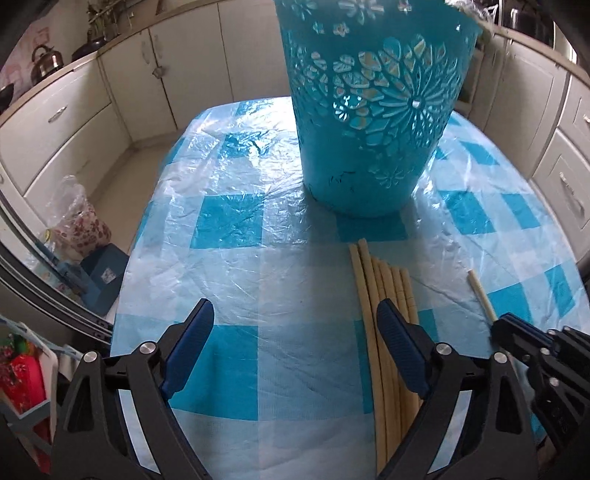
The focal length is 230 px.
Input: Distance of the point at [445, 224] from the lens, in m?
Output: 0.163
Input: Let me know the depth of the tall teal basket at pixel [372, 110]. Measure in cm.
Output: 9.8
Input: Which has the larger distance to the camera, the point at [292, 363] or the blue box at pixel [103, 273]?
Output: blue box at pixel [103, 273]
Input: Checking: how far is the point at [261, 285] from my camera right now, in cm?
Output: 13.8
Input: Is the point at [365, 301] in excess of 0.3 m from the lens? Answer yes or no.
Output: no
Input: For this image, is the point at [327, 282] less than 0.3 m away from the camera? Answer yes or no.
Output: yes
